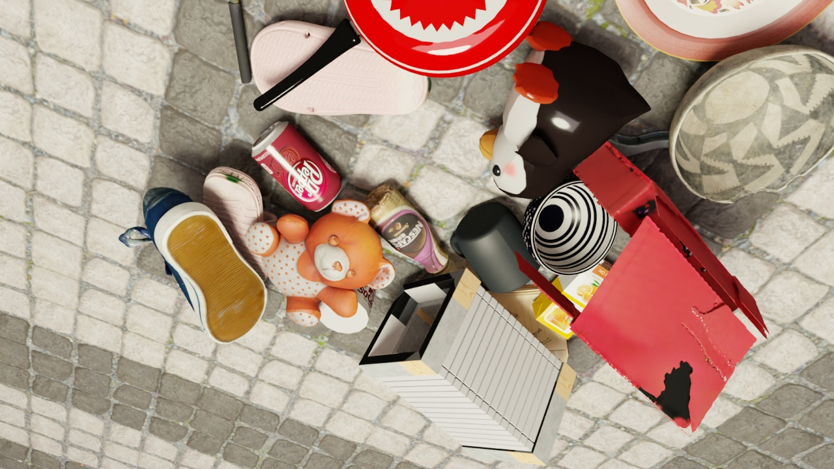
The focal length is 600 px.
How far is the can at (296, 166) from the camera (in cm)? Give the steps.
Edge pixels: (263, 132), (332, 201)
Real size across the line of sight ≈ 12.6 cm
Size in the image = √((332 - 263)² + (201 - 132)²) = 98 px
Depth = focal length · real size / size in the image = 600 · 12.6 / 98 = 77.1 cm
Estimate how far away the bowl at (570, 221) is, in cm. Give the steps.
Edge pixels: (538, 197), (593, 268)
Real size across the line of sight ≈ 11.3 cm
Size in the image = √((593 - 538)² + (268 - 197)²) = 90 px
Depth = focal length · real size / size in the image = 600 · 11.3 / 90 = 75.3 cm
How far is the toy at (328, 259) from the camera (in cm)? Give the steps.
Edge pixels: (295, 214), (348, 332)
Real size across the line of sight ≈ 16.9 cm
Size in the image = √((348 - 295)² + (332 - 214)²) = 129 px
Depth = focal length · real size / size in the image = 600 · 16.9 / 129 = 78.6 cm
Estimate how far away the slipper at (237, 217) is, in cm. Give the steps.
Edge pixels: (202, 192), (266, 277)
Real size across the line of sight ≈ 14.9 cm
Size in the image = √((266 - 202)² + (277 - 192)²) = 106 px
Depth = focal length · real size / size in the image = 600 · 14.9 / 106 = 84.3 cm
